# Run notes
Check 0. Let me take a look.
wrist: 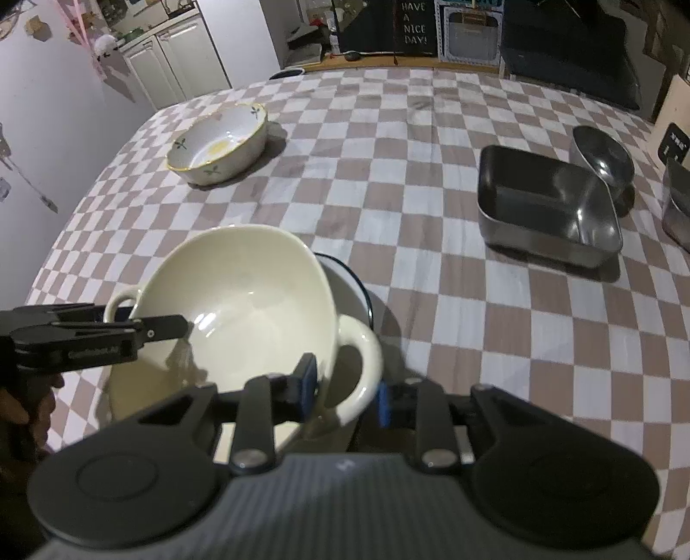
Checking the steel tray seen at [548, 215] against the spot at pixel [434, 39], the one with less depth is the steel tray seen at [548, 215].
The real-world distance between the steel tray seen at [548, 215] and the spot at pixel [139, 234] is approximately 48.4 centimeters.
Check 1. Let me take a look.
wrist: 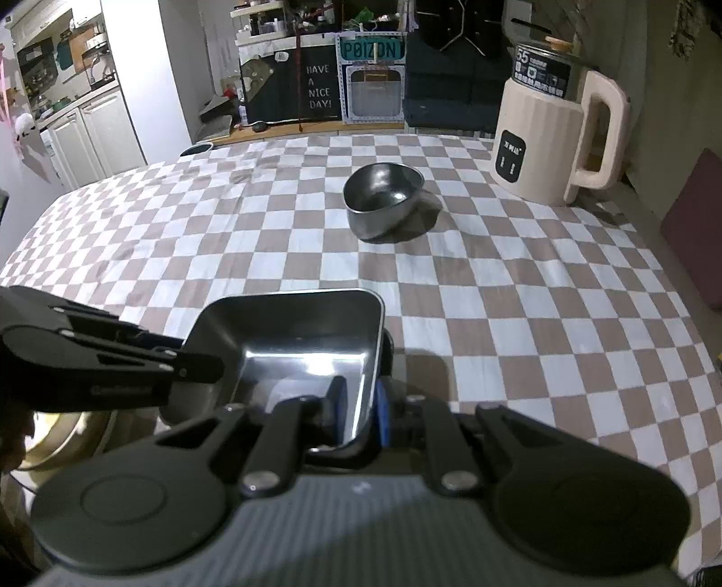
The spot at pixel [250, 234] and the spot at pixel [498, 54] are 193.8 centimeters apart.
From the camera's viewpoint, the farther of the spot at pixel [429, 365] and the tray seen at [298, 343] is the spot at pixel [429, 365].
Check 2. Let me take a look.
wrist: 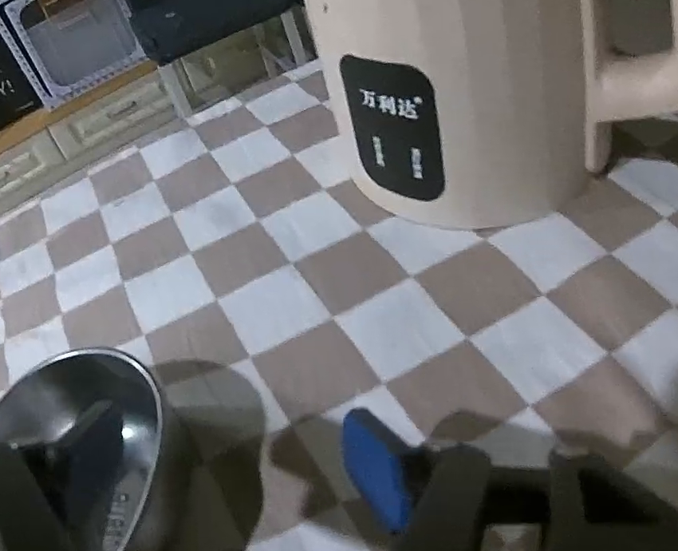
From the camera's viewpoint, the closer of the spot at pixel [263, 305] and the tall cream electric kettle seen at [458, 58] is the tall cream electric kettle seen at [458, 58].
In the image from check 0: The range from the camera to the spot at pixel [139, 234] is 35.6 centimeters.
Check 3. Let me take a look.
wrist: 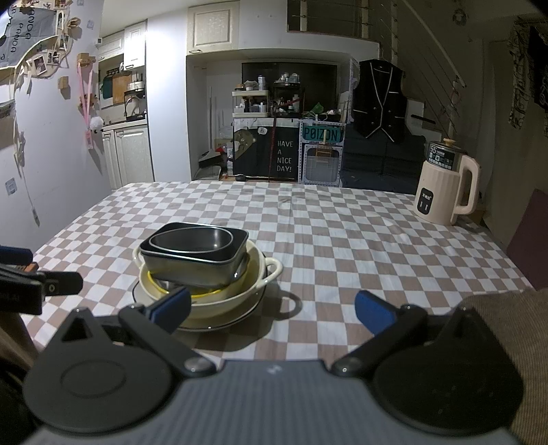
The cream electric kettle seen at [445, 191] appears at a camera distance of 58.7 centimeters.
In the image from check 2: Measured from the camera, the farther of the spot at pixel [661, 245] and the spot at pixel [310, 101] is the spot at pixel [310, 101].
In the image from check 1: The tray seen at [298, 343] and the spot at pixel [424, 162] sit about 38.5 centimeters from each other.
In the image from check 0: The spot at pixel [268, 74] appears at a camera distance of 184.5 centimeters.
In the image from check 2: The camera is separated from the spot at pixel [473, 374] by 22.9 centimeters.
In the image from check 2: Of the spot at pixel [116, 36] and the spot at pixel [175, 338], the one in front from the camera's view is the spot at pixel [175, 338].
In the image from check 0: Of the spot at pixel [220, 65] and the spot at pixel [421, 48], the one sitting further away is the spot at pixel [220, 65].
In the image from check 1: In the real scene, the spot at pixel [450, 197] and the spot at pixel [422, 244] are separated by 11.0 centimeters, point to point.
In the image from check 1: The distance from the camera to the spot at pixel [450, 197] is 42.2 centimeters.
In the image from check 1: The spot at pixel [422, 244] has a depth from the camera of 36.3 centimeters.
